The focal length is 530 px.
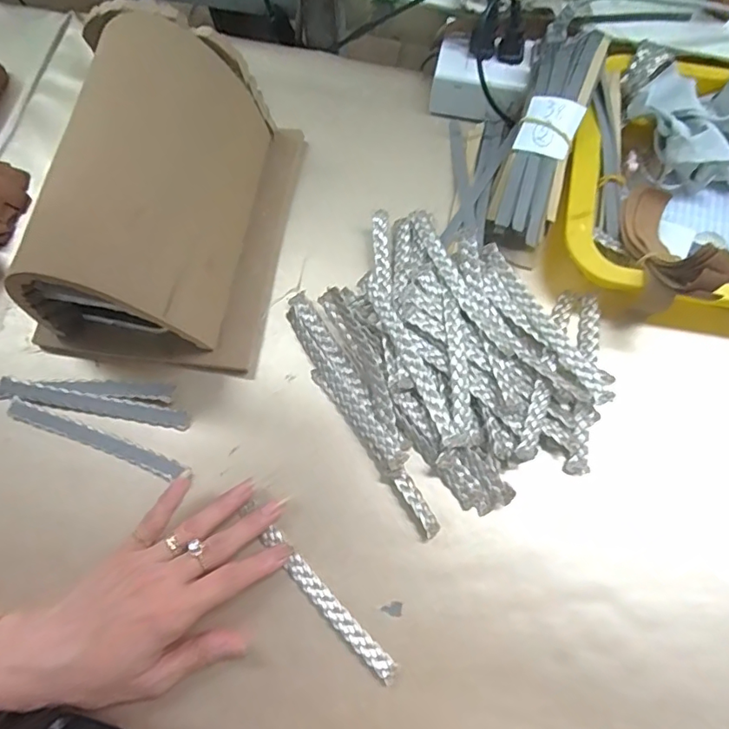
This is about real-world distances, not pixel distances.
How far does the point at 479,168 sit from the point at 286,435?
0.25 metres

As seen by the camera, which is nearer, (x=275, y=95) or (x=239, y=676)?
(x=239, y=676)

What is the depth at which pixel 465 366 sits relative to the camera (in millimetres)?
351

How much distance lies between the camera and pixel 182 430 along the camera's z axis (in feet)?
1.20

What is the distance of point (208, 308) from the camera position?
355 millimetres

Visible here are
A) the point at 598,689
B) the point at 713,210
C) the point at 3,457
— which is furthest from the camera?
the point at 713,210

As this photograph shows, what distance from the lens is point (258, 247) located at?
39.2 cm

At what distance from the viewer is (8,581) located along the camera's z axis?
0.34m

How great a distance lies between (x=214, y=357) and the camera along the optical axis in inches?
14.64

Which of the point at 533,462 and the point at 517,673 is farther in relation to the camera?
the point at 533,462

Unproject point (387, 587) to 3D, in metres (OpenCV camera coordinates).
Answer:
(0.015, 0.141, 0.333)

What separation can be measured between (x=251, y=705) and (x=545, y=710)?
174 mm

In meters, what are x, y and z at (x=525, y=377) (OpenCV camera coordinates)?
(0.111, 0.009, 0.362)

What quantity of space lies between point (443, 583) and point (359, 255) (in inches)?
9.43

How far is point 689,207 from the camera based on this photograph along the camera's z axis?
15.85 inches

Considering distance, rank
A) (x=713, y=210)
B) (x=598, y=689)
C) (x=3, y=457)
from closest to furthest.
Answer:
(x=598, y=689), (x=3, y=457), (x=713, y=210)

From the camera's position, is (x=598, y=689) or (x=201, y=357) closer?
(x=598, y=689)

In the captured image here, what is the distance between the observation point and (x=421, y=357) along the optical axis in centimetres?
35.6

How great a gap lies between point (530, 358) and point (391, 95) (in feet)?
0.81

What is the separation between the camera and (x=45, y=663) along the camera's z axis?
0.942 ft

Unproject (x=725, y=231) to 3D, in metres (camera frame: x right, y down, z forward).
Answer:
(0.274, -0.101, 0.401)

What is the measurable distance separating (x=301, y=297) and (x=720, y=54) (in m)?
0.37

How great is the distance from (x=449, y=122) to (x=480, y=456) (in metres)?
0.27
